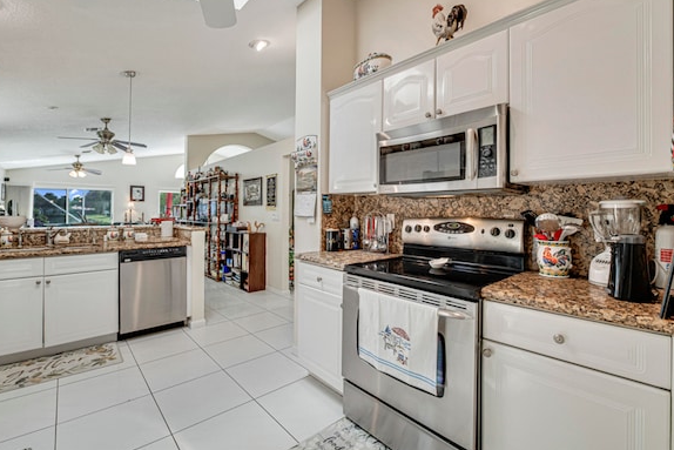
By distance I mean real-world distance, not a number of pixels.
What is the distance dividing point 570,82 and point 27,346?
404 centimetres

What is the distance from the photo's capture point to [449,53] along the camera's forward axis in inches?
71.4

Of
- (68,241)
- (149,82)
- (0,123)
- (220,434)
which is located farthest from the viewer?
(0,123)

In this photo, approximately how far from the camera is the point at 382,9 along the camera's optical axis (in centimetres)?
258

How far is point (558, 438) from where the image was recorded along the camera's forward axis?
1.22 metres

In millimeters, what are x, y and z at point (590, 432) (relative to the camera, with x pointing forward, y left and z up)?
(1157, -858, -706)

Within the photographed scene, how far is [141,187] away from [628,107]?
11.5m

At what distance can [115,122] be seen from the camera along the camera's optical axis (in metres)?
5.44

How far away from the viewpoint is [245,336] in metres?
3.19

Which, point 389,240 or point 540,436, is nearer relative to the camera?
point 540,436

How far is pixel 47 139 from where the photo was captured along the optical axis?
598 cm

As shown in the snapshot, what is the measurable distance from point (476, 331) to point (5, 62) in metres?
4.68

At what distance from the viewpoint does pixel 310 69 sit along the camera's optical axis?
2684mm

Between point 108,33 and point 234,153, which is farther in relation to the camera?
point 234,153

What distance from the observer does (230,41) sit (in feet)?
10.0

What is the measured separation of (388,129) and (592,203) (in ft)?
3.83

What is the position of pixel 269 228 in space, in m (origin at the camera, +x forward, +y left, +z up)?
(5.15, 1.10, -0.05)

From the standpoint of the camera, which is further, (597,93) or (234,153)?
(234,153)

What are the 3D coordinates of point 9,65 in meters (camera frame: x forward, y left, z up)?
(3.05, 3.31, 1.61)

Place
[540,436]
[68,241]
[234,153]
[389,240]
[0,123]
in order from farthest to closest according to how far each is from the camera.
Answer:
1. [234,153]
2. [0,123]
3. [68,241]
4. [389,240]
5. [540,436]

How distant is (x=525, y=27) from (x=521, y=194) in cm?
84

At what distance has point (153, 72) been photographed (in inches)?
140

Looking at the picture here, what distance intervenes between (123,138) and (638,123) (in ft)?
26.1
